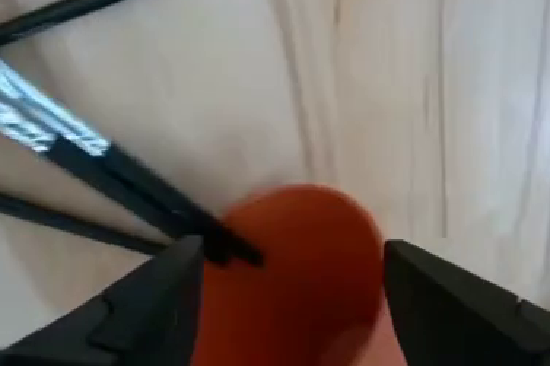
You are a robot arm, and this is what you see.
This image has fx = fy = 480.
how far is the hand from the orange-red cup at (288, 298) at the finger tips
(Unit: centimetres) -> 9.0
